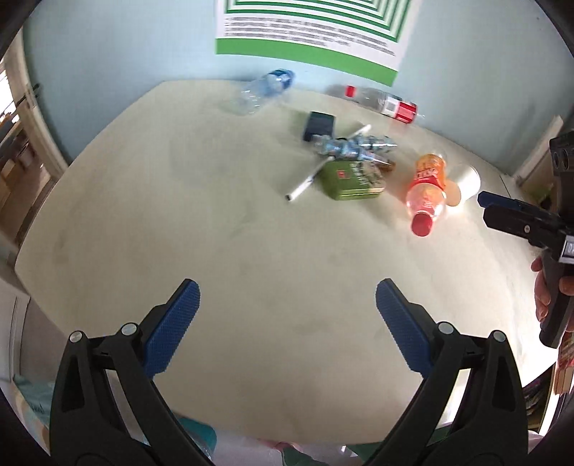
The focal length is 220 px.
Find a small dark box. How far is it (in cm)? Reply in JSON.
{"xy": [319, 123], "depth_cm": 39.4}
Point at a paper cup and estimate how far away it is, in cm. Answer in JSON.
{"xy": [466, 182], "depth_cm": 30.6}
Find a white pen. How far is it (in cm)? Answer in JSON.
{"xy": [310, 179], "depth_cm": 32.4}
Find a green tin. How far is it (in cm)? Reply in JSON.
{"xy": [353, 179], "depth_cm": 31.0}
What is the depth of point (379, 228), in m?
0.295
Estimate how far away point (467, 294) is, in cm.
24.9
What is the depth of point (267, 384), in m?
0.176
